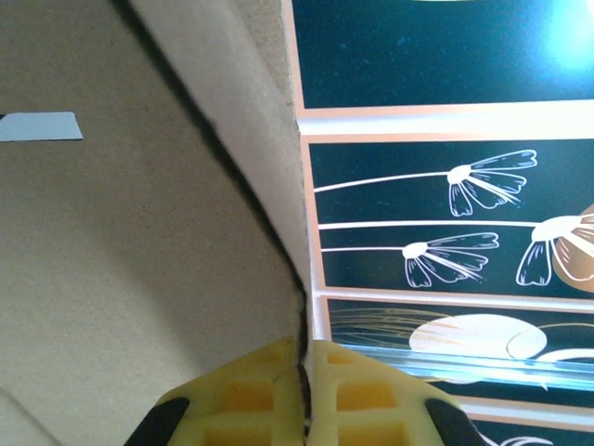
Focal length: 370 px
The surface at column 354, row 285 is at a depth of 62 centimeters.
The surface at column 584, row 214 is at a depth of 43 centimeters.
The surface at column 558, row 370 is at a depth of 75 centimeters.
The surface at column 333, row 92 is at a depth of 35 centimeters.
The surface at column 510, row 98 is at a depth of 33 centimeters.
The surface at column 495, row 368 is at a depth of 77 centimeters.
